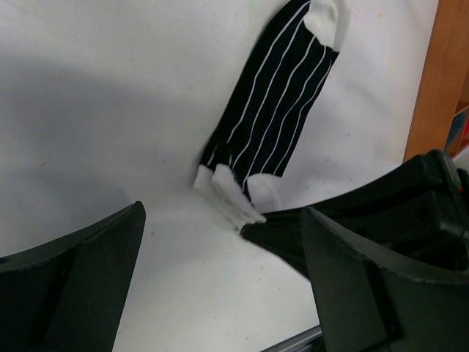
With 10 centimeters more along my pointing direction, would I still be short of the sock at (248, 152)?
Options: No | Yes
No

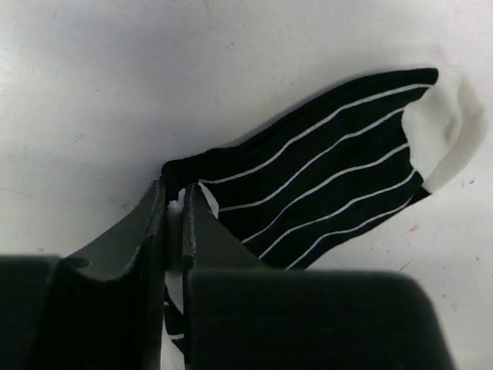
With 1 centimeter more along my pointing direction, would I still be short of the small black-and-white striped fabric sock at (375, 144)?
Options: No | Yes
Yes

